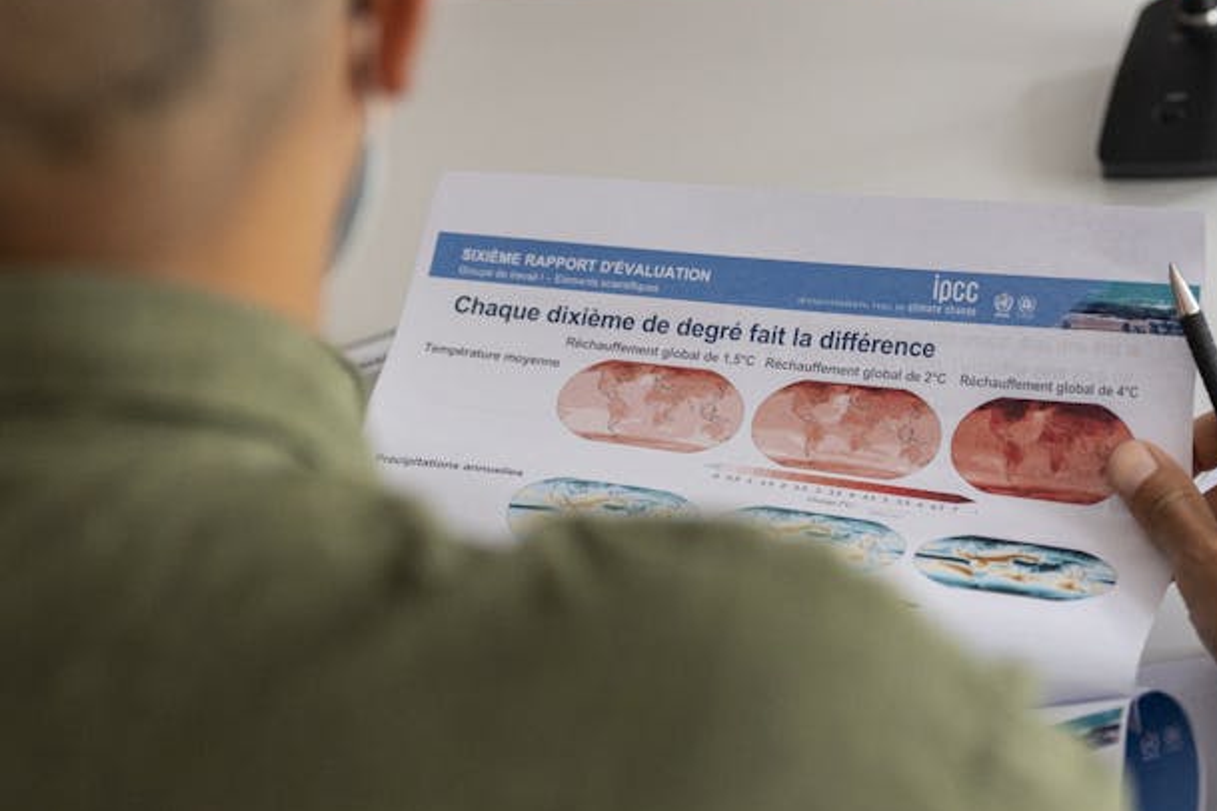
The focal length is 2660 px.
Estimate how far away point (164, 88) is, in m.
0.666
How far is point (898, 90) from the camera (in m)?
1.182
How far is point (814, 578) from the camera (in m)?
0.651
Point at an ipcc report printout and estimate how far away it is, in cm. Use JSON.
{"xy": [812, 384], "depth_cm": 98.9}
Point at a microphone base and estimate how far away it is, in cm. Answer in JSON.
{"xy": [1196, 92], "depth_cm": 111.3}
